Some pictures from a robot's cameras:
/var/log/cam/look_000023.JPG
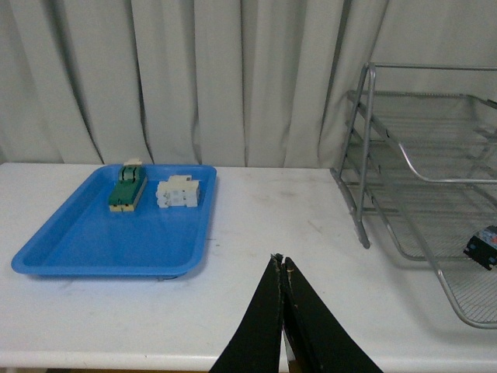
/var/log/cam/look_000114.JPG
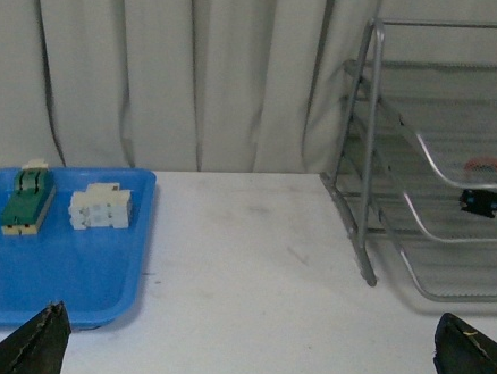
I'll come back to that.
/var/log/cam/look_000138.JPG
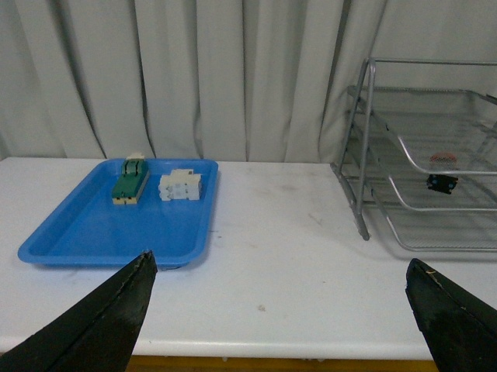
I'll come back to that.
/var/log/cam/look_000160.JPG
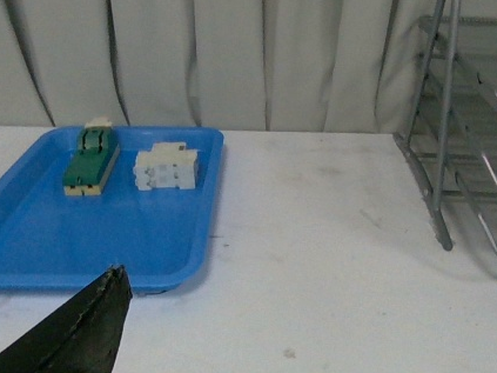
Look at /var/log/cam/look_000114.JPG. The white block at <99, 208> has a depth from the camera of 57.8 centimeters.
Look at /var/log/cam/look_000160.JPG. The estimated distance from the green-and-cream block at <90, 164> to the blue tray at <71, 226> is 9.6 centimeters.
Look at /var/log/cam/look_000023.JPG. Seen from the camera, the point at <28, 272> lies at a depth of 41.4 centimeters.
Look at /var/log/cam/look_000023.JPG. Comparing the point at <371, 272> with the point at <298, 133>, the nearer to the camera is the point at <371, 272>.
